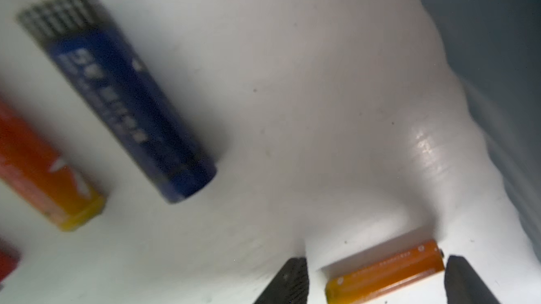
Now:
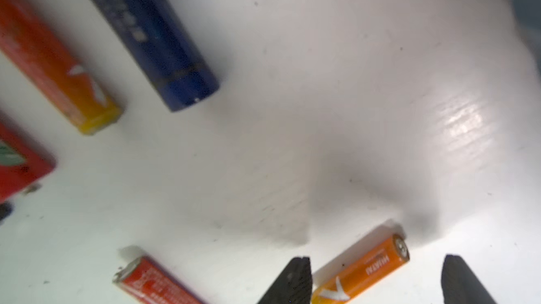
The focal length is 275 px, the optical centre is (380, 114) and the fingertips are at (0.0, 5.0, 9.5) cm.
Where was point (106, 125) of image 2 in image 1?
[90, 218]
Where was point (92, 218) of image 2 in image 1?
out of view
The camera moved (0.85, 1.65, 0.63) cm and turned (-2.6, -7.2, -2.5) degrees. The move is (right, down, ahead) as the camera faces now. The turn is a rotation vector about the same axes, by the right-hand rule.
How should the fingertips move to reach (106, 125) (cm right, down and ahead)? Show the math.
Same point in image 1: (90, 218)
Lens distortion: small
Corrected for the turn = (90, 218) rotated by (2.6, 7.2, 2.5) degrees = (155, 183)
Shift in y = 183 − 125 = 58 px
Pixels from centre = 183 − 114 = 69 px
Depth = (focal length × move down − pixels from centre × move ahead) / shift = (275 × 1.65 − 69 × 0.63) / 58 = (453.75 − 43.47) / 58 = 410.28 / 58 = 7.1 cm
Right of the camera = (x − centre x) × depth / focal length = (106 − 380) × 7.1 / 275 = -7.1 cm
Down from the camera = (y − centre y) × depth / focal length = (125 − 114) × 7.1 / 275 = 0.3 cm
Offset = (right, down, depth) − fingertips = (-7.1, 0.3, 7.1) − (0.0, 5.0, 9.5) = (-7.1, -4.7, -2.4) cm
Is that point where the fingertips would close? no
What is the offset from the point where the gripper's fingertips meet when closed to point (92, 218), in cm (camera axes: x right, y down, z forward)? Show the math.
Same point in image 1: out of view, so can't triangulate
Depth by eye ≈ 9.8 cm
Right of the camera ≈ -10.3 cm
Down from the camera ≈ 3.5 cm
Offset = (right, down, depth) − fingertips = (-10.3, 3.5, 9.8) − (0.0, 5.0, 9.5) = (-10.3, -1.5, 0.3) cm
Is that point where the fingertips would close? no
